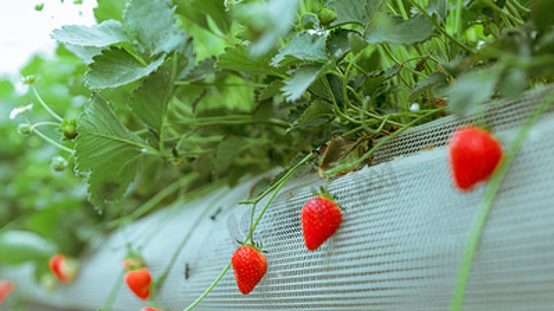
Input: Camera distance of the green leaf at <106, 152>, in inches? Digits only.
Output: 27.2
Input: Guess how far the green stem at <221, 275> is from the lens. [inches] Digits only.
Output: 24.5
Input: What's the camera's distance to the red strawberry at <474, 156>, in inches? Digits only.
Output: 19.5
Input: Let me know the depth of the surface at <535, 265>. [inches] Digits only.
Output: 18.6
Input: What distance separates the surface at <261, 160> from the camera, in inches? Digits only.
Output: 32.0
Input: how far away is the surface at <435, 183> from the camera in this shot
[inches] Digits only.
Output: 21.2
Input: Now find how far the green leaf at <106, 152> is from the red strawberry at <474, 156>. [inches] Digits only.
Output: 12.5
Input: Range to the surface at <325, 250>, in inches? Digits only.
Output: 23.2
